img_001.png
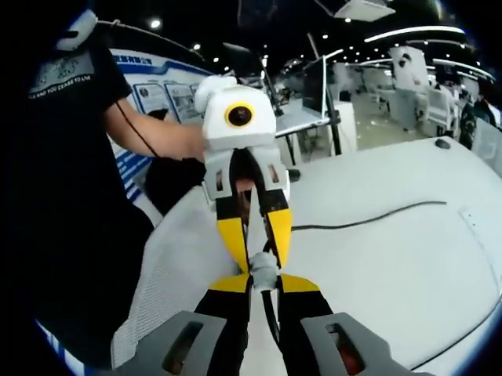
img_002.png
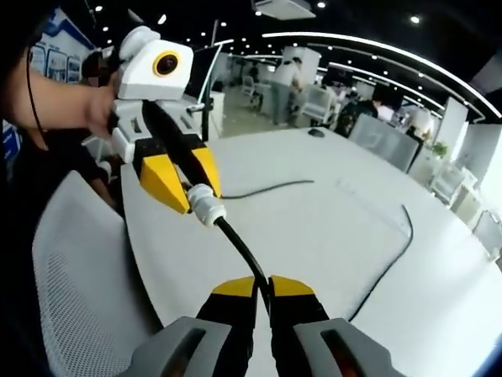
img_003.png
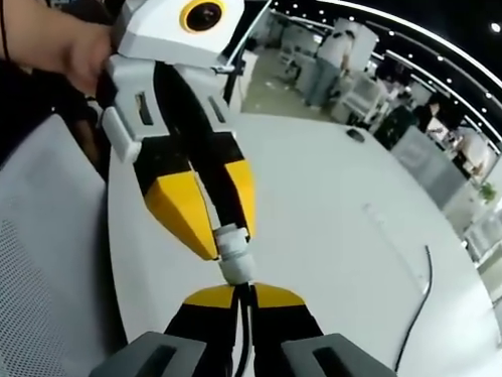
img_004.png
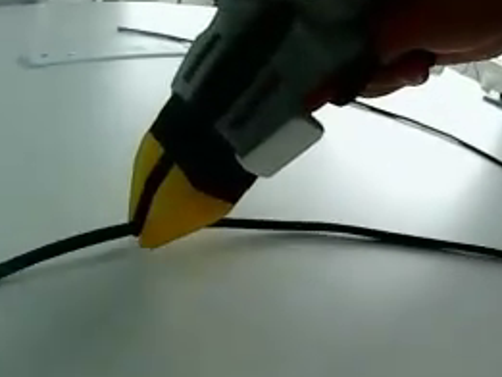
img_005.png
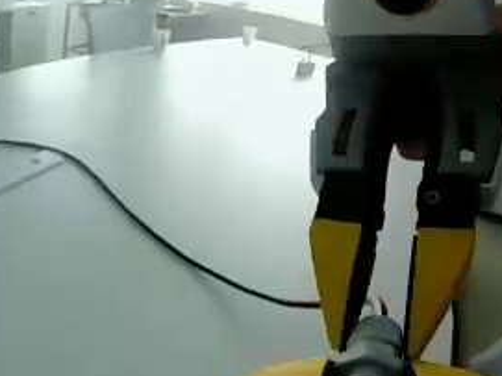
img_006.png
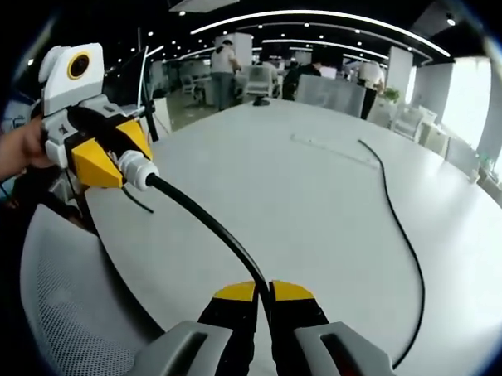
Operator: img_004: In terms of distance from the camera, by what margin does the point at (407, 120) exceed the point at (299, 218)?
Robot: 11.1 inches more distance.
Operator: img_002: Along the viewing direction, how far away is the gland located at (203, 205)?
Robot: Somewhere near 4.2 inches.
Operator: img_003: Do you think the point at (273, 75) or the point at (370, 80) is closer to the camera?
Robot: Closer: the point at (370, 80)
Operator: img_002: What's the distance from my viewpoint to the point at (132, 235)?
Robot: Roughly 11.4 inches from the viewpoint.
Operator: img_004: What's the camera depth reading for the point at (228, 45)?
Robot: The camera is 6.8 inches from the point at (228, 45).
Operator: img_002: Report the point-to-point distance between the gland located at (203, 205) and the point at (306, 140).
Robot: My estimate is 31.9 inches.
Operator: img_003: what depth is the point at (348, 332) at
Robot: Approximately 10.2 inches.
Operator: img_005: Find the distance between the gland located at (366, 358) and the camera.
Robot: That's 4.3 inches.
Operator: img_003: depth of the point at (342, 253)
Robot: Close to 14.9 inches.
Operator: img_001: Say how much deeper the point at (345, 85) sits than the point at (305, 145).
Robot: About 40.7 inches further away.
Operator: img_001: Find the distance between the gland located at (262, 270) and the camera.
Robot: Estimated at 4.4 inches.
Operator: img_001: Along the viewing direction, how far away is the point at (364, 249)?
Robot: Looks like 10.2 inches.
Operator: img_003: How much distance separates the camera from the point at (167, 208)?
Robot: Close to 3.8 inches.
